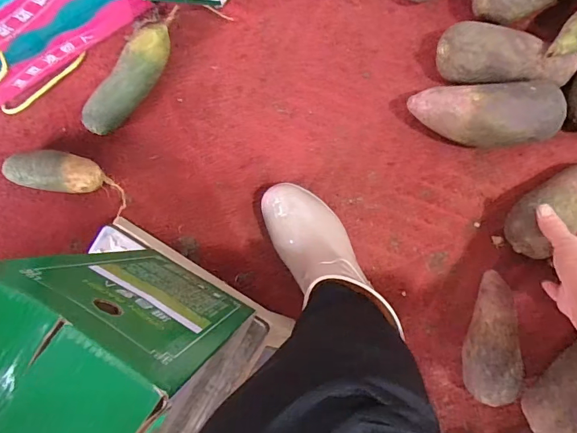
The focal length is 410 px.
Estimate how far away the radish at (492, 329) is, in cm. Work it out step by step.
Edges: (492, 269), (492, 407)
Physical size: about 16.9 cm
Size in pixels = 407 - 269 = 138 px
Distance from the camera = focal length * physical size / size in pixels = 410 * 16.9 / 138 = 50.2 cm
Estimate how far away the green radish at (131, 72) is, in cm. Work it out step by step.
Edges: (166, 24), (93, 133)
Physical size: about 18.1 cm
Size in pixels = sqrt((166 - 93)^2 + (133 - 24)^2) = 131 px
Distance from the camera = focal length * physical size / size in pixels = 410 * 18.1 / 131 = 56.6 cm
